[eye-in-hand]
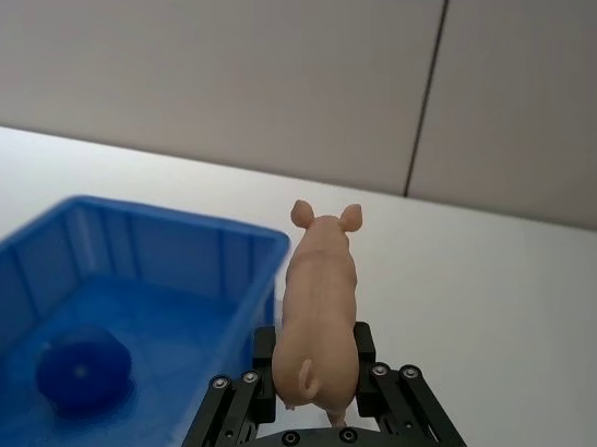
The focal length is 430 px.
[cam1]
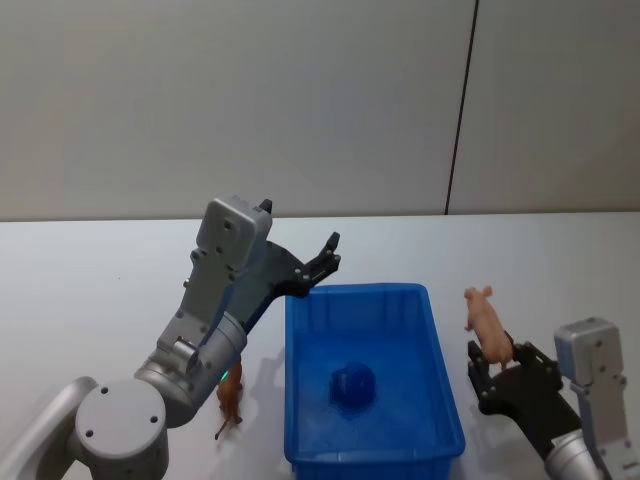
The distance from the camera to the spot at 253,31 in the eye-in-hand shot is 19.0 inches.
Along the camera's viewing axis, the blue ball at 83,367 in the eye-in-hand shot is 9.8 inches out.
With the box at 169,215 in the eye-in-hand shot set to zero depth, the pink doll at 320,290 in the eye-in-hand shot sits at -6.0 inches.
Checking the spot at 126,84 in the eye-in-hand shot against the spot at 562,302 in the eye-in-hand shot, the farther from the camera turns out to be the spot at 126,84 in the eye-in-hand shot.
